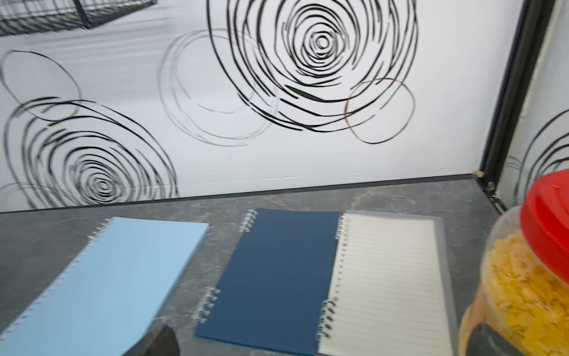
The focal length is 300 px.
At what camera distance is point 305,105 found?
515 mm

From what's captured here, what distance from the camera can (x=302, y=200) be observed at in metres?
0.540

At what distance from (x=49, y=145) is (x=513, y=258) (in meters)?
0.743

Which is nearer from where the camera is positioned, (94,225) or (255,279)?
(255,279)

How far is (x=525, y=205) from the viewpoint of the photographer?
0.644ft

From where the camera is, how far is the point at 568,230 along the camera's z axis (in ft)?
0.517

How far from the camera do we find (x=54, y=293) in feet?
1.541

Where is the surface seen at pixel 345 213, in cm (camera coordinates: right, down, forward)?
(10.4, 5.4, 48.4)

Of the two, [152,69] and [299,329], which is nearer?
[299,329]

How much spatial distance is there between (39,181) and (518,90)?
0.897 m

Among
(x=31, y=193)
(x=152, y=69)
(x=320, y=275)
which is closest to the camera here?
(x=320, y=275)

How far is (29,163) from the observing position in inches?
25.21

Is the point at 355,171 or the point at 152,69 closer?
the point at 152,69

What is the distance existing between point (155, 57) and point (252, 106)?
0.165m

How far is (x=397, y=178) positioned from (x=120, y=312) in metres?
0.487

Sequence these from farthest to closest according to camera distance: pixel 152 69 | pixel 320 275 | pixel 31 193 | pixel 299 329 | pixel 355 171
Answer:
pixel 31 193
pixel 355 171
pixel 152 69
pixel 320 275
pixel 299 329

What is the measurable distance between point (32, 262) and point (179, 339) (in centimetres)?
31.4

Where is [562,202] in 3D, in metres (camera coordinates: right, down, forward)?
(0.184, 0.015, 0.173)

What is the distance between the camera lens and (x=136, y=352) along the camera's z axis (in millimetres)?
86

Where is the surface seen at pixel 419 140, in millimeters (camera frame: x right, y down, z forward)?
(254, -65, 522)

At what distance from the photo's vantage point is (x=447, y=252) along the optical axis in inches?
15.60

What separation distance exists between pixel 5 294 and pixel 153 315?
241 mm

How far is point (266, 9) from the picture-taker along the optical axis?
0.443 m
